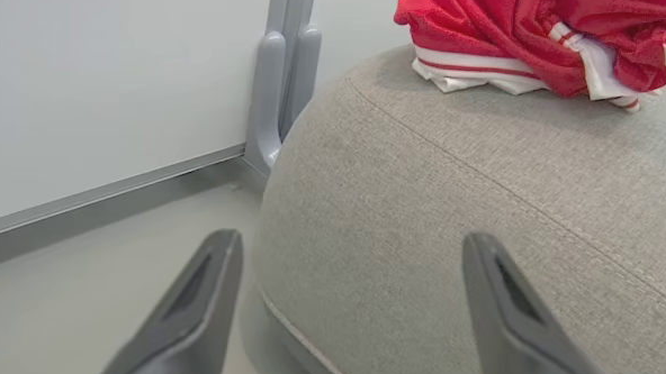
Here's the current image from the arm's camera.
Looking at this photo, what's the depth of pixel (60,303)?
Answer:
~23.0 inches
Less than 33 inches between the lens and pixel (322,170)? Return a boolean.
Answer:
true
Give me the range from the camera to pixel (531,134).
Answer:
~14.4 inches
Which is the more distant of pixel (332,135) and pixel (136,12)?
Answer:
pixel (136,12)
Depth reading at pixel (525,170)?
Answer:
~13.6 inches
